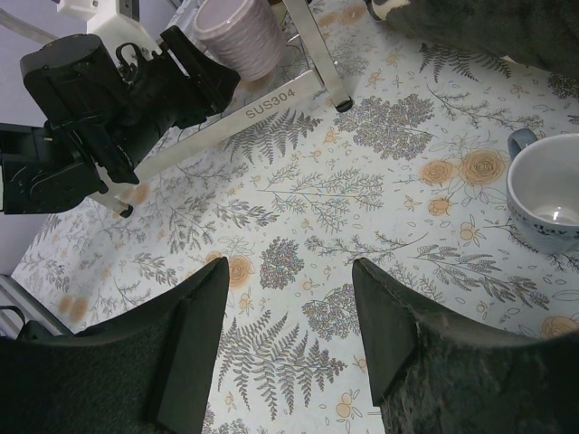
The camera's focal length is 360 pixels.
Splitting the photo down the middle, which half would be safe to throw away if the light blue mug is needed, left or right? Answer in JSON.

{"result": "left"}

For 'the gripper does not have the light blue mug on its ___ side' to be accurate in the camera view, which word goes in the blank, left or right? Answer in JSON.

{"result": "left"}

